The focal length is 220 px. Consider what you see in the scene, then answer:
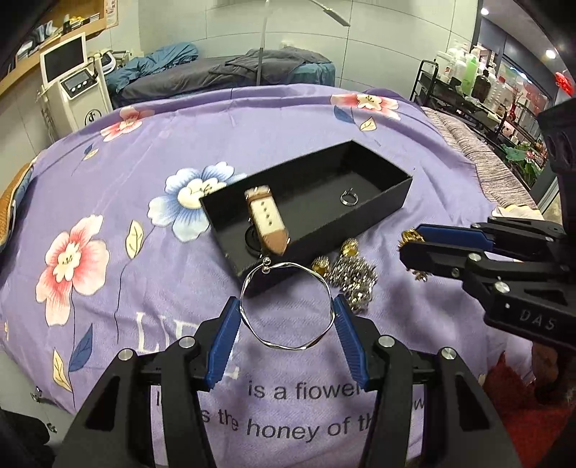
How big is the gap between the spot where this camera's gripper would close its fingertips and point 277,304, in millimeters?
43

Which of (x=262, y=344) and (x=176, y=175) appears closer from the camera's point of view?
(x=262, y=344)

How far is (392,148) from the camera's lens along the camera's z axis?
300 millimetres

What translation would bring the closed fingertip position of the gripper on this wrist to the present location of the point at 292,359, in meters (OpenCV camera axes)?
(0.004, 0.049, 0.015)

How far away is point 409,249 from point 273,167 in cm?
15.1

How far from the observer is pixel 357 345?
0.254ft

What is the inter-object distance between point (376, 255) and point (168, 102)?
1.873 ft

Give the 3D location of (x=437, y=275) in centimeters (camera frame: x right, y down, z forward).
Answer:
(8.4, 1.8, 10.2)

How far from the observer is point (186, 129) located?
1.200 ft

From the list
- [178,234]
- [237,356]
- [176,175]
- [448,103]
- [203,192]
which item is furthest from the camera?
[448,103]

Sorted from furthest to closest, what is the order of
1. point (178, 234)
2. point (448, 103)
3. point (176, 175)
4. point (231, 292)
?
point (448, 103) > point (176, 175) > point (178, 234) > point (231, 292)

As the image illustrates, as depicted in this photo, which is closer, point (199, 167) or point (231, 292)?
point (231, 292)

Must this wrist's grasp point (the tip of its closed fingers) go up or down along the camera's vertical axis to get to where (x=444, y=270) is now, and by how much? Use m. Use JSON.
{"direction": "up", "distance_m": 0.020}

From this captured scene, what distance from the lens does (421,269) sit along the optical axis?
0.113 metres

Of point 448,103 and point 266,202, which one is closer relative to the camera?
point 266,202

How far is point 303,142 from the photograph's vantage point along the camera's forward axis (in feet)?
1.050

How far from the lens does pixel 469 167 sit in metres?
0.293

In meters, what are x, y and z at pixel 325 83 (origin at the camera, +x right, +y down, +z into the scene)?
(0.188, -0.794, 0.872)

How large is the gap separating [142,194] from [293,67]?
2.661 ft

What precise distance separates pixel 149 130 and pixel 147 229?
325mm

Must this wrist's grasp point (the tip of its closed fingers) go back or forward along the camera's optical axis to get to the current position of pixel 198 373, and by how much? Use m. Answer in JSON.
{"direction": "back", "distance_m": 0.067}

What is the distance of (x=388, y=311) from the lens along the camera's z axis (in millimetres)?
160

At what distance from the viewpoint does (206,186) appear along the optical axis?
0.263 meters

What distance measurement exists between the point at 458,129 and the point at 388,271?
0.482 metres

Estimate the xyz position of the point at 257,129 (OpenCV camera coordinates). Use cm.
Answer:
(-5.4, -20.2, 35.0)

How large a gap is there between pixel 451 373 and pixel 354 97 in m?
0.512

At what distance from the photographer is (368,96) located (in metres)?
0.393
